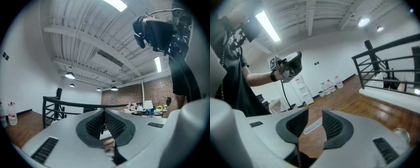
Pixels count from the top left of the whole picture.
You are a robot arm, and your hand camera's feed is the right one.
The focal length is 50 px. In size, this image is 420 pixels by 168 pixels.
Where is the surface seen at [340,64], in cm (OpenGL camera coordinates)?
(116.5, 88.2, -227.6)

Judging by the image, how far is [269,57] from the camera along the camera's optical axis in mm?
1731

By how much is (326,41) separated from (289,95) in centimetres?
287.6

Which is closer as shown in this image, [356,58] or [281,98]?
[356,58]

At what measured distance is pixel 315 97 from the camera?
230.3 centimetres

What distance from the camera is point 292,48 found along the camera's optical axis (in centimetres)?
194.1

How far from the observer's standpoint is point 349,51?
2.230m

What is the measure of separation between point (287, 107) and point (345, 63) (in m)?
3.429

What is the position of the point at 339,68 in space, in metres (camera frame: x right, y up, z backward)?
(1.104, 0.679, -2.295)

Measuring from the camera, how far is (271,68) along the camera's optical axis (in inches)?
9.39

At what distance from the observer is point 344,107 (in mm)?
1075

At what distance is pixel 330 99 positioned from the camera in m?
1.706

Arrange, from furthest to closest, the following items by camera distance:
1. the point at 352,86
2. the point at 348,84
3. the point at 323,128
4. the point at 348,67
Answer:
the point at 348,67
the point at 348,84
the point at 352,86
the point at 323,128

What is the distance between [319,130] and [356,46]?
3.979 m

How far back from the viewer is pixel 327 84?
6.974 ft

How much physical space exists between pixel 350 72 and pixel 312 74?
6.100ft

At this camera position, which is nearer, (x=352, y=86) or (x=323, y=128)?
(x=323, y=128)

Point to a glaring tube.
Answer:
(268, 25)
